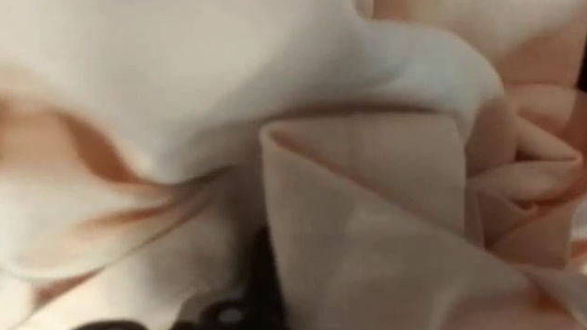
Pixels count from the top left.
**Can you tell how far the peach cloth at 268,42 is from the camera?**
The peach cloth at 268,42 sits about 12.5 centimeters away.

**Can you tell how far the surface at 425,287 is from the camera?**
The surface at 425,287 sits about 14.1 centimeters away.

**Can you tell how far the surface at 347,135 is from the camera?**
The surface at 347,135 sits about 13.8 centimeters away.

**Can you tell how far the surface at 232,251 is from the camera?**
The surface at 232,251 sits about 14.7 centimeters away.

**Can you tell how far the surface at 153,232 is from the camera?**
The surface at 153,232 sits about 14.4 centimeters away.

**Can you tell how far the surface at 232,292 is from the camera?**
The surface at 232,292 sits about 14.9 centimeters away.

